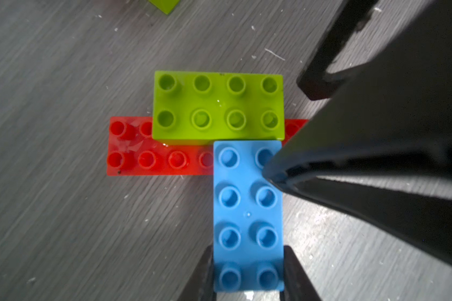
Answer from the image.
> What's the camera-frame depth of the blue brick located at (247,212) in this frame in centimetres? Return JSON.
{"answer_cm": 8.1}
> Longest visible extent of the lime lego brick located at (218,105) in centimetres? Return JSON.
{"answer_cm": 6.2}
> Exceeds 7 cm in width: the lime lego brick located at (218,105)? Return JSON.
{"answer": false}
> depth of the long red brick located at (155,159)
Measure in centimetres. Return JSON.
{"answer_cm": 9.4}
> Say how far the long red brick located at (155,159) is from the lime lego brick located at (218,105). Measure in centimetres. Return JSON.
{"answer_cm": 4.3}
